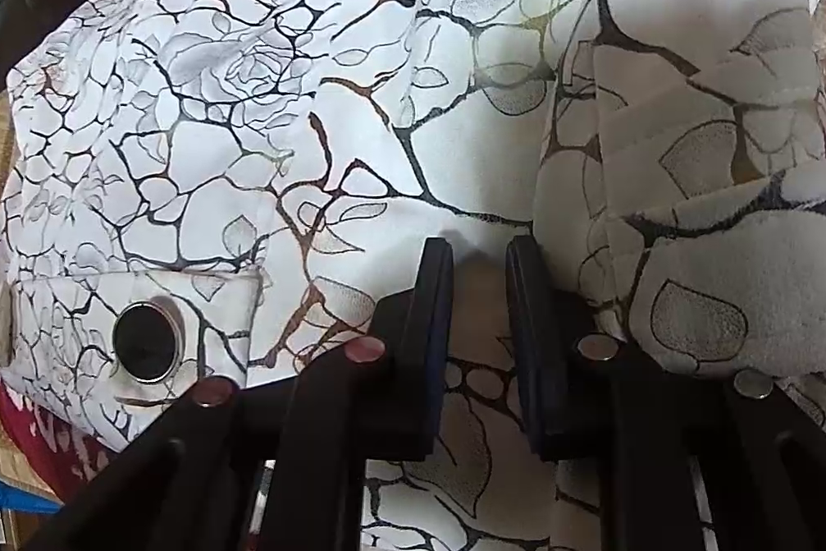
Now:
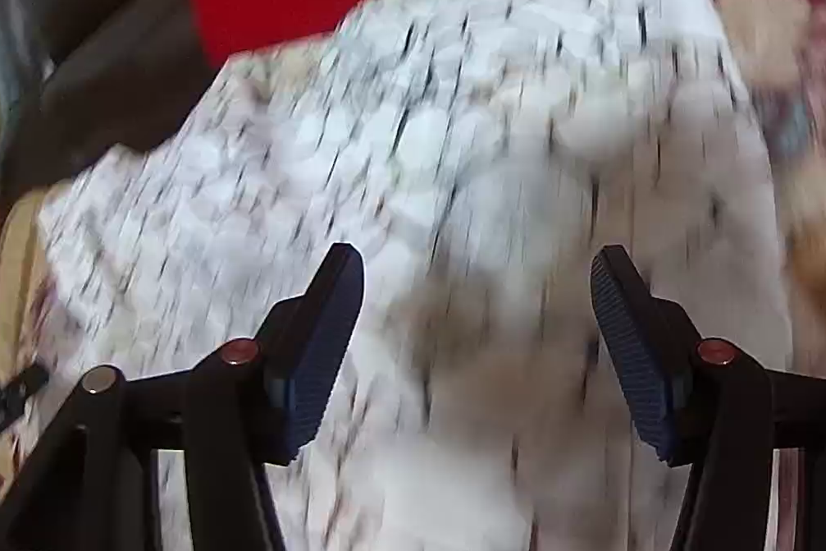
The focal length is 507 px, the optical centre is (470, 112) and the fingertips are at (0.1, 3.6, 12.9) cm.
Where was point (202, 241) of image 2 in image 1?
[162, 34]
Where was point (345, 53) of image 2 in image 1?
out of view
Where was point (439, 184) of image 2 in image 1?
out of view
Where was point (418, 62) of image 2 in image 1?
out of view
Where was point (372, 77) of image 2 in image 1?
out of view
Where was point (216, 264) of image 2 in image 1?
[174, 53]
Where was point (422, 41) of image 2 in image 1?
out of view
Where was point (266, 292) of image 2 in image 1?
[225, 74]
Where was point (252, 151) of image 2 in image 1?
out of view
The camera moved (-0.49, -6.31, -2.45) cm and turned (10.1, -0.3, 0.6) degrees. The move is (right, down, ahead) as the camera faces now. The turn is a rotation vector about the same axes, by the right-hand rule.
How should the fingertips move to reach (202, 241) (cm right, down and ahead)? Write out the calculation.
Match in image 1: (162, 34)
Lens distortion: too large to triangulate
Depth ≈ 23.8 cm
Right of the camera ≈ -14.4 cm
Down from the camera ≈ 6.9 cm
Offset = (right, down, depth) - fingertips = (-14.4, 6.9, 23.8) - (0.1, 3.6, 12.9) = (-14.5, 3.3, 10.9) cm
If I closed now, would that point be between the fingertips? no
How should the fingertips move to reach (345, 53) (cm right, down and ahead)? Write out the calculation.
Match in image 1: out of view, so can't triangulate
Depth ≈ 28.5 cm
Right of the camera ≈ -7.2 cm
Down from the camera ≈ -3.4 cm
Offset = (right, down, depth) - fingertips = (-7.2, -3.4, 28.5) - (0.1, 3.6, 12.9) = (-7.3, -7.0, 15.6) cm
If I closed now, would that point be between the fingertips? no
